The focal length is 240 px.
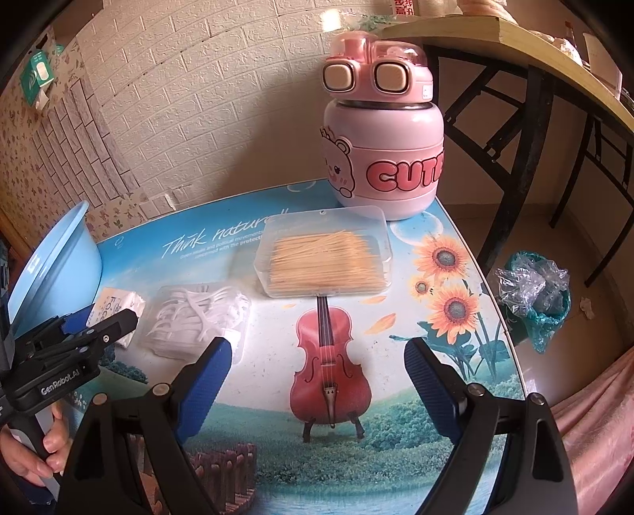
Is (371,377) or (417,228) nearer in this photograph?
(371,377)

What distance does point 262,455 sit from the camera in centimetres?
10.5

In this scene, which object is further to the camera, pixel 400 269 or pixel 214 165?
pixel 214 165

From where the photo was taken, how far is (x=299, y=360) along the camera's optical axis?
141 millimetres

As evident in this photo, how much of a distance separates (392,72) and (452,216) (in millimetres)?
980

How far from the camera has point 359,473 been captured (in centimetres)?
9.2

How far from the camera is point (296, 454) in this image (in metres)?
0.104

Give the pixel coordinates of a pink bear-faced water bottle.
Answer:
(380,159)

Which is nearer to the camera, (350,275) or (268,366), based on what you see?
(268,366)

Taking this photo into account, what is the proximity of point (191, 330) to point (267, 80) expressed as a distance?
0.701m

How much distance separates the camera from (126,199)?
78.0 centimetres

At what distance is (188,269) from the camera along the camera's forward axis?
0.211 m

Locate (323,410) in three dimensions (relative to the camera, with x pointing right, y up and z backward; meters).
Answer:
(0.003, -0.077, -0.120)

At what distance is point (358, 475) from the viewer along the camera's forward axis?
9.2 cm

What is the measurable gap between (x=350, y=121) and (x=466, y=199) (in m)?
0.948

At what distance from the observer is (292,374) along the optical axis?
136mm

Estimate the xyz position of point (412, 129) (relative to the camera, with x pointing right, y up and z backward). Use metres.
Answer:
(0.065, 0.098, -0.137)

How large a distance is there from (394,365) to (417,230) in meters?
0.120
